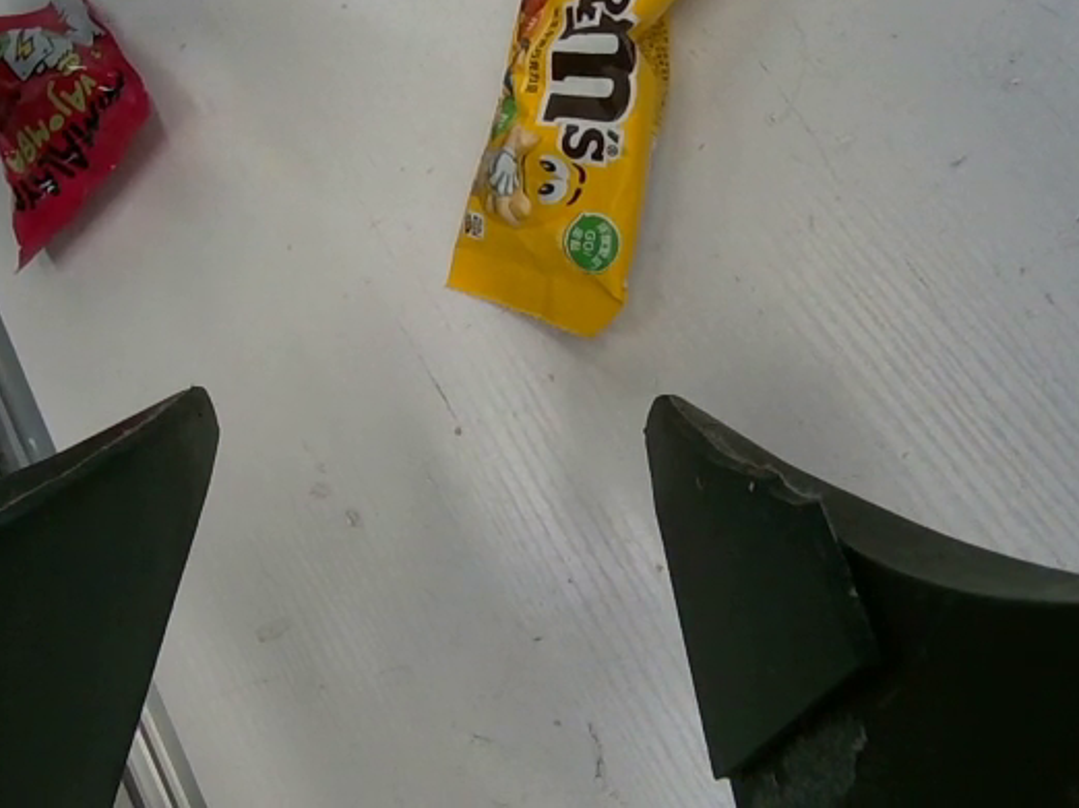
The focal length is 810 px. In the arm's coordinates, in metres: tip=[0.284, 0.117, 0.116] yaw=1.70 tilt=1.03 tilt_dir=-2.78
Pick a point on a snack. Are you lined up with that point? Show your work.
Snack: pixel (56, 96)
Spot straight below the gripper: (564, 413)
Gap right in the picture: about -0.199 m
Gap up in the picture: about 0.120 m
Picture right, in the arm's axes = (cos(yaw), sin(yaw)) = (cos(1.70), sin(1.70)) = (-0.129, 0.992)
Picture up, in the arm's axes = (-sin(yaw), cos(yaw)) = (-0.992, -0.129)
Move = gap right * picture right + gap up * picture up = -0.199 * (-0.129, 0.992) + 0.120 * (-0.992, -0.129) = (-0.093, -0.213) m
Target = tip + move = (0.284, 0.117) + (-0.093, -0.213) = (0.191, -0.096) m
Length of the move = sqrt((-0.093)^2 + (-0.213)^2) = 0.232 m
Lined up (within 0.02 m)? 0.232 >= 0.02, so no
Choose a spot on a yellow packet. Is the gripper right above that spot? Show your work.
Yellow packet: pixel (548, 238)
Spot straight below the gripper: (564, 413)
Gap right in the picture: about 0.001 m
Gap up in the picture: about 0.048 m
Picture right, in the arm's axes = (cos(yaw), sin(yaw)) = (cos(1.70), sin(1.70)) = (-0.129, 0.992)
Picture up, in the arm's axes = (-sin(yaw), cos(yaw)) = (-0.992, -0.129)
Move = gap right * picture right + gap up * picture up = 0.001 * (-0.129, 0.992) + 0.048 * (-0.992, -0.129) = (-0.048, -0.005) m
Target = tip + move = (0.284, 0.117) + (-0.048, -0.005) = (0.236, 0.112) m
Length of the move = sqrt((-0.048)^2 + (-0.005)^2) = 0.048 m
Lined up (within 0.02 m)? 0.048 >= 0.02, so no
